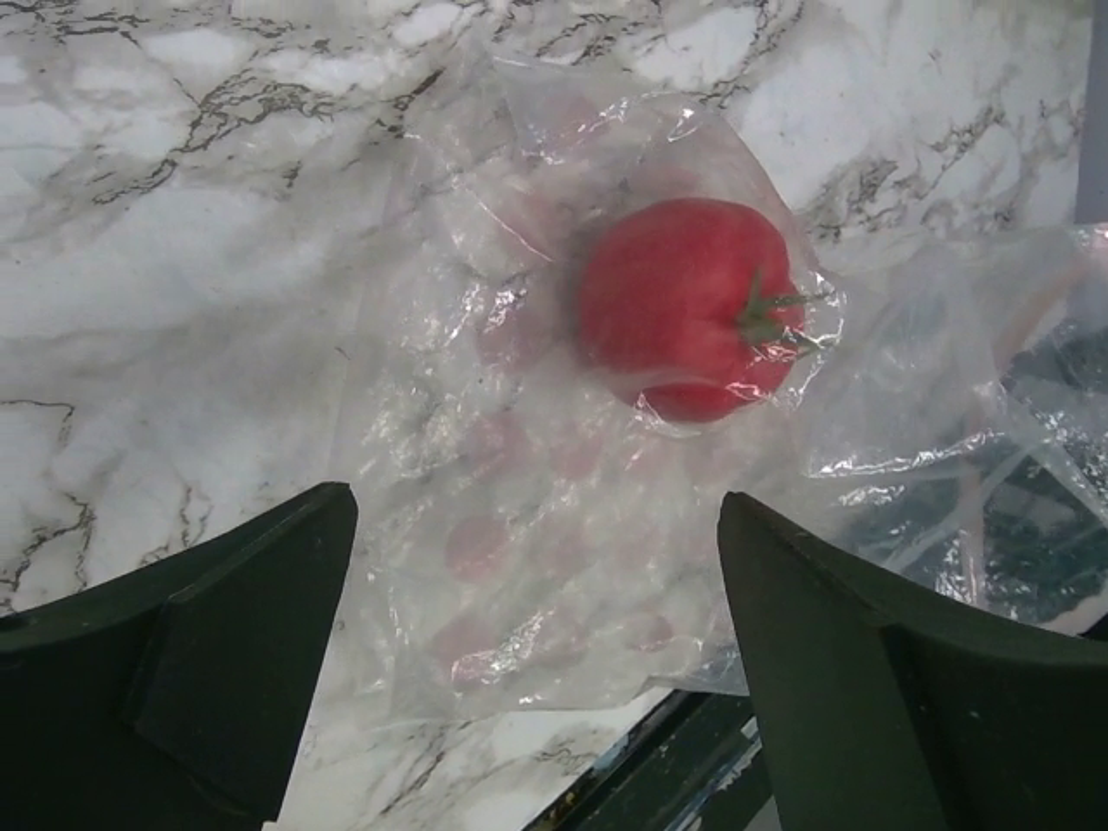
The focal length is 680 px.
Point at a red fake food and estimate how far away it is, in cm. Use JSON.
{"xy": [689, 303], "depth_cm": 21.3}
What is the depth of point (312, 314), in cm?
20.0
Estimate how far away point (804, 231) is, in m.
0.34
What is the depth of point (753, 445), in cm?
35.3
